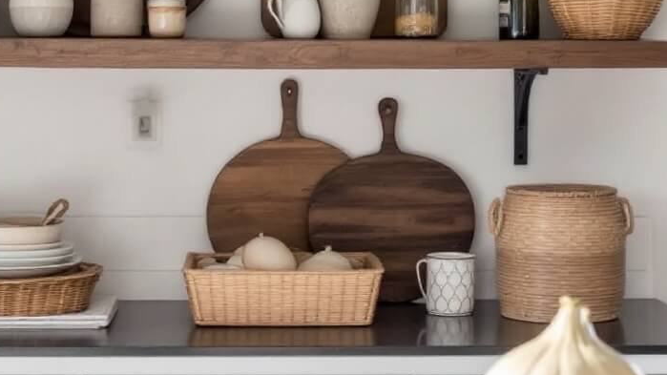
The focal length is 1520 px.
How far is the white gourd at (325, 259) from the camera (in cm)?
286.9
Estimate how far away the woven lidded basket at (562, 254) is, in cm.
287.5
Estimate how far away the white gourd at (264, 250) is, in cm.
283.4
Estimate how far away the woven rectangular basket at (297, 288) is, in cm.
280.3
